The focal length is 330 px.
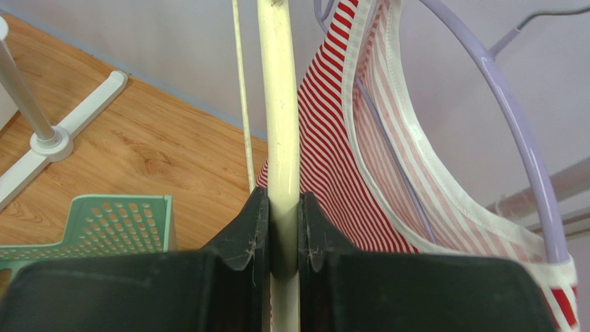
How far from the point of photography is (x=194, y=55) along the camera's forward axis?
1.872 ft

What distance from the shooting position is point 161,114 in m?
0.65

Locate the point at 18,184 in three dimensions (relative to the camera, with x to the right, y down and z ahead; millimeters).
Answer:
(-438, 30, 502)

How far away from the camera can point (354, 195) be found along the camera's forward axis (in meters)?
0.34

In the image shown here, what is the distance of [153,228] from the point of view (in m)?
0.38

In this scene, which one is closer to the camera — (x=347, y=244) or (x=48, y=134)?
(x=347, y=244)

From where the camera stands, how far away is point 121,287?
0.03 meters

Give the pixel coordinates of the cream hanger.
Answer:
(277,91)

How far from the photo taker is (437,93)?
46.7 cm

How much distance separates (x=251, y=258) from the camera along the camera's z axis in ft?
0.24

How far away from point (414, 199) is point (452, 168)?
0.36m

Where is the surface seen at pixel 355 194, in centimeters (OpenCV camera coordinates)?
(6.1, 2.8, 33.3)

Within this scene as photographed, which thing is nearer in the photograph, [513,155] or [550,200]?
[550,200]

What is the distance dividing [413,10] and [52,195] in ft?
1.99

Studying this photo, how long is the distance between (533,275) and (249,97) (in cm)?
59.6

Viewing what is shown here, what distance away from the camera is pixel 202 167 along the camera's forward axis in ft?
2.05

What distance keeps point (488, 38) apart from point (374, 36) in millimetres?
192

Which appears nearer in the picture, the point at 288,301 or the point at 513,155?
the point at 288,301
